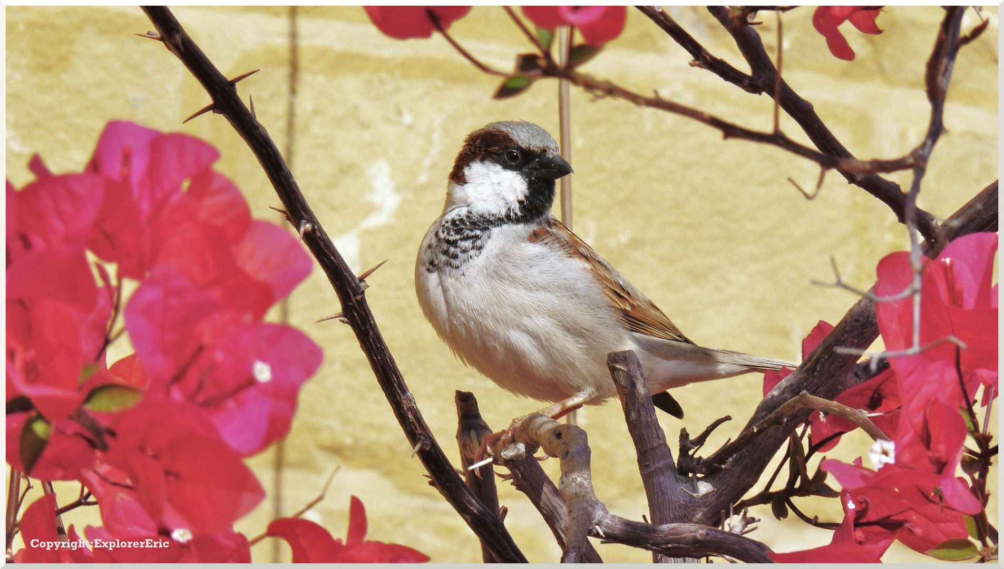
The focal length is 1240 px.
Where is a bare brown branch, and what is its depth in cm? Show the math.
Pixel: (339, 283)
Edge pixels: (158, 6), (504, 560)
Size in pixels = sqrt((504 - 158)**2 + (560 - 6)**2) = 653 px
Real size ~ 21.0 cm
Distance = focal length * real size / size in pixels = 1240 * 21.0 / 653 = 39.9 cm
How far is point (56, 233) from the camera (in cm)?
31.4
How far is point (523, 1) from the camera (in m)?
0.316
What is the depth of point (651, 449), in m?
0.438
